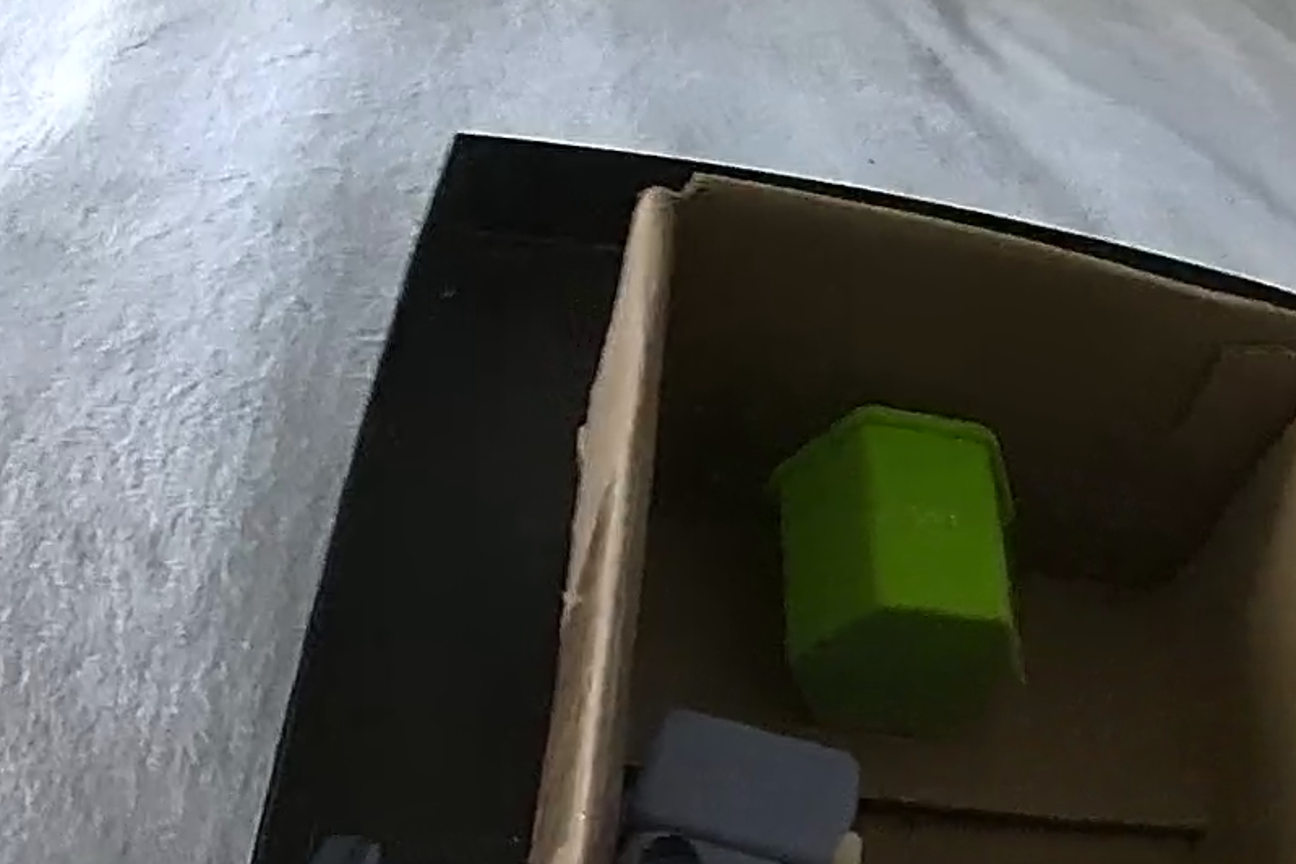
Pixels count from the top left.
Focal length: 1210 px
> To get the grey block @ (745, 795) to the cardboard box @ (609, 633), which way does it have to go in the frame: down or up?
up
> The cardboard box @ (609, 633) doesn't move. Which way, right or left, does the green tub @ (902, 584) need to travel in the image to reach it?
left
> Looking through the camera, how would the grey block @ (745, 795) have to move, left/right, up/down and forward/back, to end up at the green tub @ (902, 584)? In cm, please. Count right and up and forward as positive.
[3.2, 3.4, 1.9]
